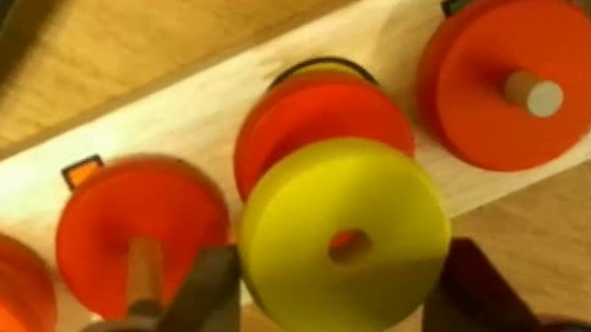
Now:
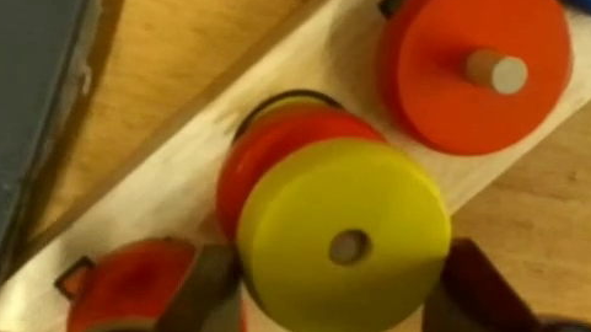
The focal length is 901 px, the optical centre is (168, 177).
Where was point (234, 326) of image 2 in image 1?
on the gripper
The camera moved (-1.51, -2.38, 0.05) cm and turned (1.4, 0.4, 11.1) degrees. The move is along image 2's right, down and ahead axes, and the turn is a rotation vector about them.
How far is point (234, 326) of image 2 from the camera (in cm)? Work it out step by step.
Match in image 1: it moves with the camera, so can't triangulate
Estimated depth ≈ 14.7 cm
